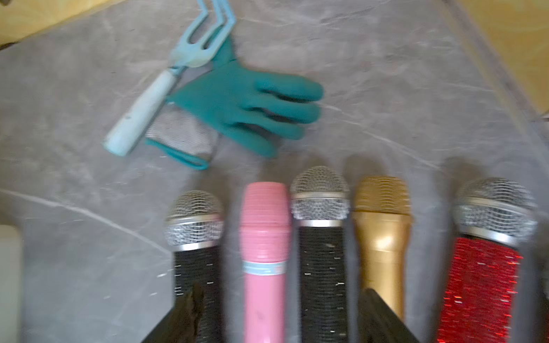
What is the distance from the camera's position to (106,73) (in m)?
0.30

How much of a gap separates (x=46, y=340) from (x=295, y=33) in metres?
0.40

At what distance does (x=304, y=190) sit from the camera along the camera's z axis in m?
0.20

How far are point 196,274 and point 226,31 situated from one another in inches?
10.02

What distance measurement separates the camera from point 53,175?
0.28 meters

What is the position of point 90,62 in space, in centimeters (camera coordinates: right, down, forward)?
(-24.6, -13.6, 31.2)

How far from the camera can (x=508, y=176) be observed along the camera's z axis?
219 mm

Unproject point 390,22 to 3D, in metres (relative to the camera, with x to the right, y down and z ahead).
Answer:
(0.133, -0.159, 0.268)

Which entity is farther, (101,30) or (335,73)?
(101,30)

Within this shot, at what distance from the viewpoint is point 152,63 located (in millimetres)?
298

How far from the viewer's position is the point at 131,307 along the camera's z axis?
23.4 cm

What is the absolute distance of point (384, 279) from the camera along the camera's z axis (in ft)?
0.60

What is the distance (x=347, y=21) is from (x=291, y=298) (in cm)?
28.8

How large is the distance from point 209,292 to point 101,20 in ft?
1.23

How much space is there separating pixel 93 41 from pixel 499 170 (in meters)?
0.50

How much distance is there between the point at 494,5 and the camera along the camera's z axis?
0.28 meters

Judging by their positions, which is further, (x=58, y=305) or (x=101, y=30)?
(x=101, y=30)

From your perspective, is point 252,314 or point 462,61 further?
point 462,61

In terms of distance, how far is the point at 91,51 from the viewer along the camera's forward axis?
31.7cm

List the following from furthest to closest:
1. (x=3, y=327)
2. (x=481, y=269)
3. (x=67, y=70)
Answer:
(x=67, y=70) > (x=3, y=327) > (x=481, y=269)

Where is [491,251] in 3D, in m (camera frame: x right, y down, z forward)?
(0.166, 0.057, 0.183)

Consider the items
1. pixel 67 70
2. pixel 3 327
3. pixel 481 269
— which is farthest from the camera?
pixel 67 70

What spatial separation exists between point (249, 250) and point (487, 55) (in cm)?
30.5
